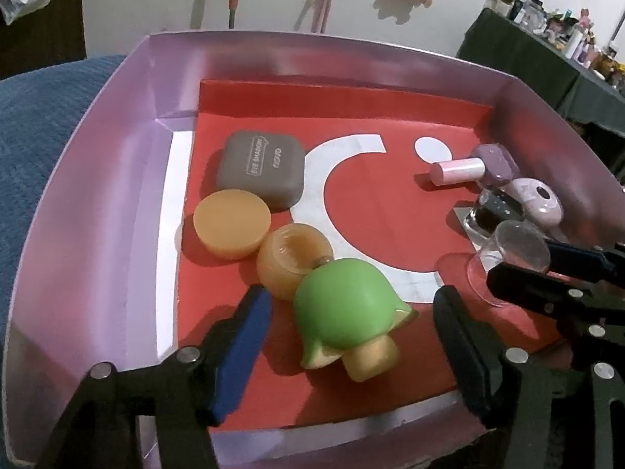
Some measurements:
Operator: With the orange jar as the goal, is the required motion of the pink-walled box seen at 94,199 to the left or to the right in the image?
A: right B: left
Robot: A
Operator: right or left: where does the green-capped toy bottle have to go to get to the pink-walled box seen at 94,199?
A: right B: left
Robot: B
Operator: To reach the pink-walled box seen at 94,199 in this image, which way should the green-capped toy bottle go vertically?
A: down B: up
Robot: B
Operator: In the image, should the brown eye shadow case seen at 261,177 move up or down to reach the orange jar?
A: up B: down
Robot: B
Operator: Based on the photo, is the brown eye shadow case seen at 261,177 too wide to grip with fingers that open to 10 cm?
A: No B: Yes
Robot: A
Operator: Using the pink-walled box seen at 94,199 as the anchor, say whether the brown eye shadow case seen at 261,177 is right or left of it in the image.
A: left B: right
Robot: B
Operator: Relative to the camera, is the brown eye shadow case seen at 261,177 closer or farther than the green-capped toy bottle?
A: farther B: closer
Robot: A
